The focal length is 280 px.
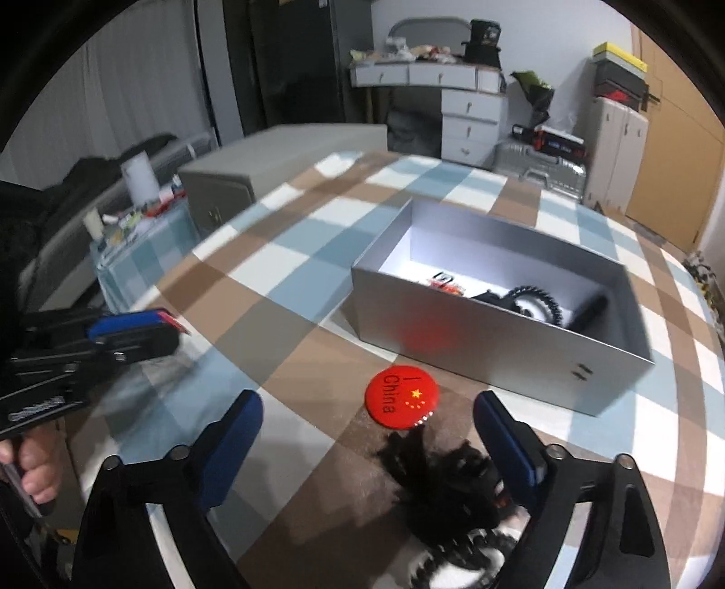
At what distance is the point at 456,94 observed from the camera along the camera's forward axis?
113.2cm

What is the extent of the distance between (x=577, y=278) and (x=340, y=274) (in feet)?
0.66

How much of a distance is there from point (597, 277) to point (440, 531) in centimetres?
20.6

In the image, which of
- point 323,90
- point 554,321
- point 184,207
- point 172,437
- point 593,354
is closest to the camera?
point 593,354

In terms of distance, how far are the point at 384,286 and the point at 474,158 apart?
1.65 metres

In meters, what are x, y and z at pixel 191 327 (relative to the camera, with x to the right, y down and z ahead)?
(-0.160, 0.012, 0.212)

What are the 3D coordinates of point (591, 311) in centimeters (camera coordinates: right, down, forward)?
(17.6, -0.3, 17.3)

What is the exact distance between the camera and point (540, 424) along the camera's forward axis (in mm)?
141

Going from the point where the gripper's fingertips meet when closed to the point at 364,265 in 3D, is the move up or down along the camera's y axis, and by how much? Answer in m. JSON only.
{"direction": "up", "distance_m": 0.065}

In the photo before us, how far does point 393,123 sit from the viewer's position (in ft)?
5.19

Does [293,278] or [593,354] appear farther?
[293,278]

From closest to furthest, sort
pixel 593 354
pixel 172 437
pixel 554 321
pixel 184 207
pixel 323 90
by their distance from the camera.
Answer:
pixel 593 354 → pixel 172 437 → pixel 554 321 → pixel 184 207 → pixel 323 90

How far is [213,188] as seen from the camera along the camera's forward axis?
1.444 ft

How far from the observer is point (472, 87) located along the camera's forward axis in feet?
3.44

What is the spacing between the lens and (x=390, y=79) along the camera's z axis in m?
1.23

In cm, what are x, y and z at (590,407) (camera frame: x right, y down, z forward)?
(14.3, 6.0, 13.3)

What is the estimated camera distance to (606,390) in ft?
0.39

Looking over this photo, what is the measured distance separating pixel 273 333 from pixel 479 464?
16.6 centimetres

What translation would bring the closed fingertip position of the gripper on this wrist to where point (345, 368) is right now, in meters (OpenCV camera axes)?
(-0.017, -0.001, 0.051)

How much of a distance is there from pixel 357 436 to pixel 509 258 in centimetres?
17.0

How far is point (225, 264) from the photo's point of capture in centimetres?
27.1

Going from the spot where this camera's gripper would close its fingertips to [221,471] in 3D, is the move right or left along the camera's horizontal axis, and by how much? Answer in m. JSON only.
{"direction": "left", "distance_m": 0.048}

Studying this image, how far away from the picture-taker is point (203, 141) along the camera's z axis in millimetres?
1213

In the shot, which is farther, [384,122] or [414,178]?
[384,122]

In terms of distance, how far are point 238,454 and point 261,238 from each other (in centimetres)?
27.1

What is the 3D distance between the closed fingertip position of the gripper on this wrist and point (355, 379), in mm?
47

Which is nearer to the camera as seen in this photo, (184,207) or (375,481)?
(375,481)
